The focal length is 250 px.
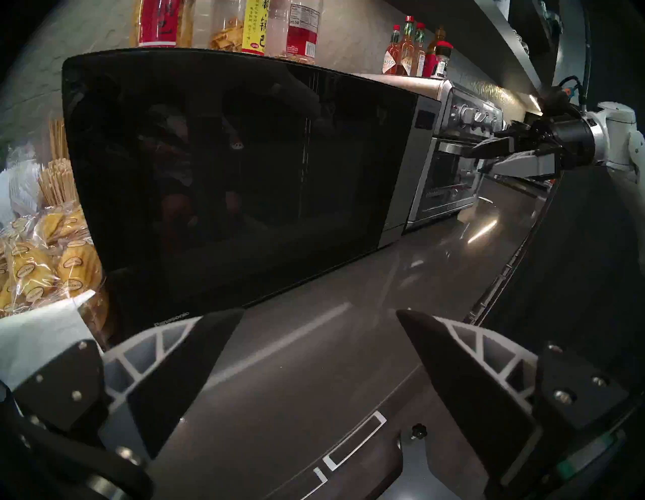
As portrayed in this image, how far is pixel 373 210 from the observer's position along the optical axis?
0.426 metres

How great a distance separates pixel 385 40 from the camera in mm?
709

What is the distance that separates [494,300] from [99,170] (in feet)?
4.258

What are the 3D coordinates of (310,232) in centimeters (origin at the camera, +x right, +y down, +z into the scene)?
(-1.5, -2.3, 34.8)

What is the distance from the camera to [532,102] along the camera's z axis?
1919mm

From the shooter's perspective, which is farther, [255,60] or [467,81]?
[467,81]

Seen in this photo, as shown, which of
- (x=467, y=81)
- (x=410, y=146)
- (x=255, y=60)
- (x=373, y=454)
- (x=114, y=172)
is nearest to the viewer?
(x=114, y=172)

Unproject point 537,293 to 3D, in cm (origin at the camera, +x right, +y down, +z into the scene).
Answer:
(84.6, 17.8, 84.1)

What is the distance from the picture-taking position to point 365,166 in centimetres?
35.5

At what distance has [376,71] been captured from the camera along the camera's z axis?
2.486 feet

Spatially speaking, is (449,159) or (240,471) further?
(449,159)

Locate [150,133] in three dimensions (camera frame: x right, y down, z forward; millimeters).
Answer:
(-130, -88, 167)

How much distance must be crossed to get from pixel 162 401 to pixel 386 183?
415 millimetres

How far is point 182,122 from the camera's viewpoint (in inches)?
7.05

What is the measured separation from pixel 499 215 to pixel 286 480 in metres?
1.043

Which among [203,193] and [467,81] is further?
[467,81]

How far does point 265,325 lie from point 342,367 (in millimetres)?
114

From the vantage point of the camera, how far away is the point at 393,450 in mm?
871

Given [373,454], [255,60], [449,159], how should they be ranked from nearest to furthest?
[255,60] < [449,159] < [373,454]

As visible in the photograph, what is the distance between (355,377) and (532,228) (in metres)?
0.956

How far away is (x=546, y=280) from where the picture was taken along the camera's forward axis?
80.1 cm

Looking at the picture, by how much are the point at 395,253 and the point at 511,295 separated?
784mm

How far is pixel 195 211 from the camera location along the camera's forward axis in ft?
0.740
